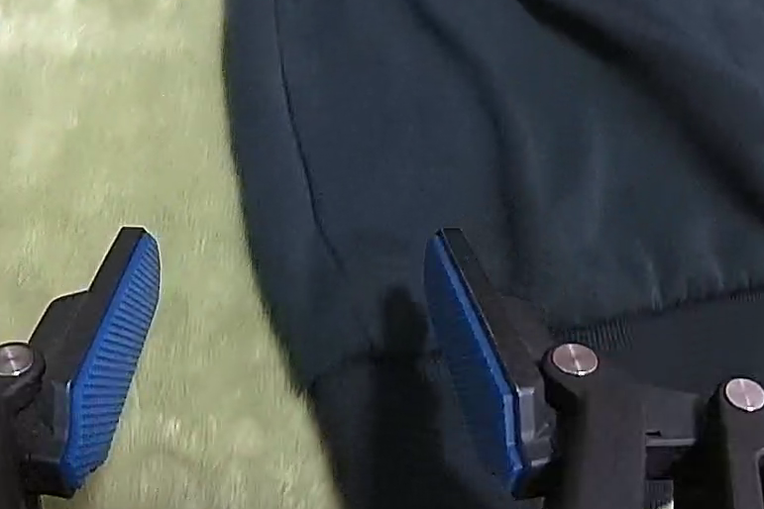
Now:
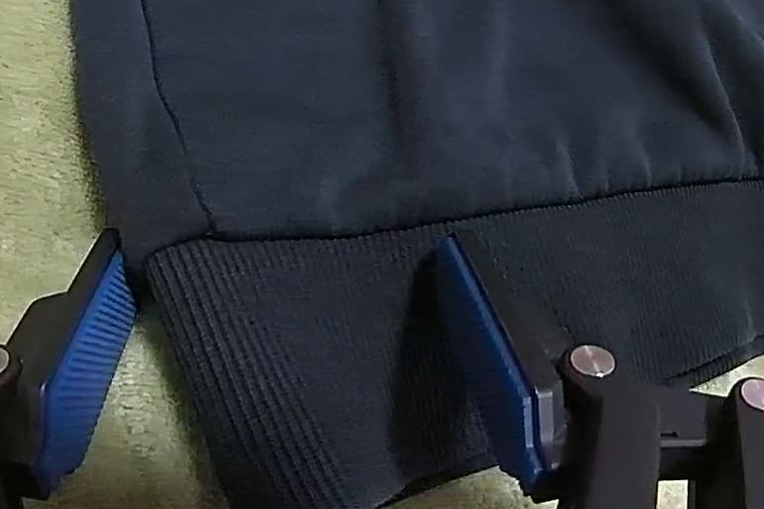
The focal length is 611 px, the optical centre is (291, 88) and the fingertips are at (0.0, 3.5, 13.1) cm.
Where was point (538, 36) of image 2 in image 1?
[626, 159]
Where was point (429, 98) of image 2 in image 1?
[536, 227]
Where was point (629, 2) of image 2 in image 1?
[706, 123]
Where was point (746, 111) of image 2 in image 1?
out of view
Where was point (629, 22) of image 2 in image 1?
[705, 140]
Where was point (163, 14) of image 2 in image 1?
[317, 156]
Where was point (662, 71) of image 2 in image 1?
[733, 187]
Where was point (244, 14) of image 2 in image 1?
[384, 154]
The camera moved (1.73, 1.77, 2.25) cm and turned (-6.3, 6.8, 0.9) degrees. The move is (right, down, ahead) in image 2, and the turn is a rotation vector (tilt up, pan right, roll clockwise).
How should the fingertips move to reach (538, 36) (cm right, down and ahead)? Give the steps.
Match in image 1: (626, 159)
Lens distortion: too large to triangulate
Depth by eye ≈ 16.1 cm
Right of the camera ≈ 6.9 cm
Down from the camera ≈ -1.5 cm
Offset = (right, down, depth) - fingertips = (6.9, -1.5, 16.1) - (0.0, 3.5, 13.1) = (6.9, -5.0, 3.0) cm
Would the fingertips close on that exact spot? no
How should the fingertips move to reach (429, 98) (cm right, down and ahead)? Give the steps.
Match in image 1: (536, 227)
Lens distortion: too large to triangulate
Depth by eye ≈ 13.9 cm
Right of the camera = (x - centre x) · depth / focal length = (429 - 291) · 13.9 / 611 = 3.1 cm
Down from the camera = (y - centre y) · depth / focal length = (98 - 88) · 13.9 / 611 = 0.2 cm
Offset = (right, down, depth) - fingertips = (3.1, 0.2, 13.9) - (0.0, 3.5, 13.1) = (3.1, -3.3, 0.8) cm
Would the fingertips close on that exact spot? no
